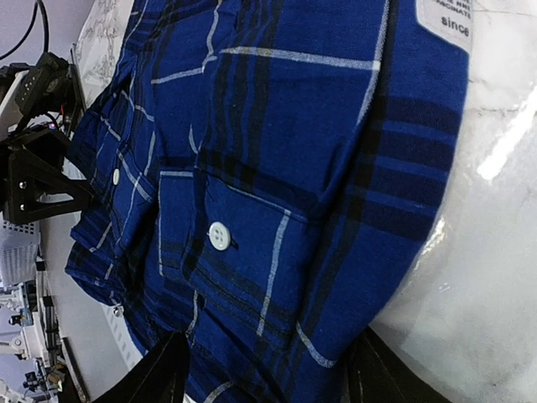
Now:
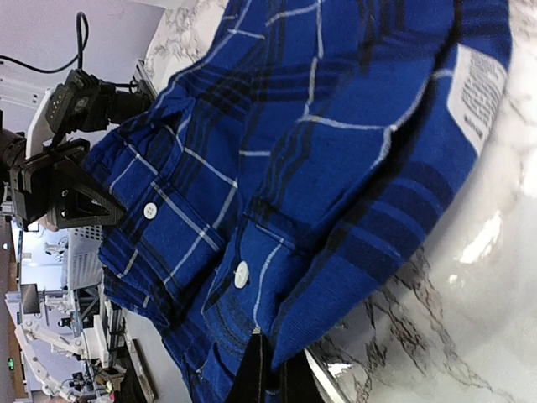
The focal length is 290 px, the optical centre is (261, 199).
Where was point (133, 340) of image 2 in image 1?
[64, 339]
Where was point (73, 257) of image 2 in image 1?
[3, 251]
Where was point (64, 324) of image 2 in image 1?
[14, 322]
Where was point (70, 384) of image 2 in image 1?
[25, 385]
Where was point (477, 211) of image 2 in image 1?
hidden
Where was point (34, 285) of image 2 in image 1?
out of view
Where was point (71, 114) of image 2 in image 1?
moved
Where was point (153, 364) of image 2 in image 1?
[81, 364]
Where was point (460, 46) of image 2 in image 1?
out of view
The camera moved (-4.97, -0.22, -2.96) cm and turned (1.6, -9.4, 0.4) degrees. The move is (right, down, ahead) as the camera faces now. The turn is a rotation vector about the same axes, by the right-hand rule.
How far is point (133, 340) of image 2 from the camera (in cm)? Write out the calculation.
In image 1: (64, 339)
Lens distortion: too large to triangulate
Depth by eye: about 54.2 cm
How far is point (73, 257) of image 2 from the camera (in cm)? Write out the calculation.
In image 1: (3, 251)
Lens distortion: too large to triangulate
Depth by eye: about 55.2 cm
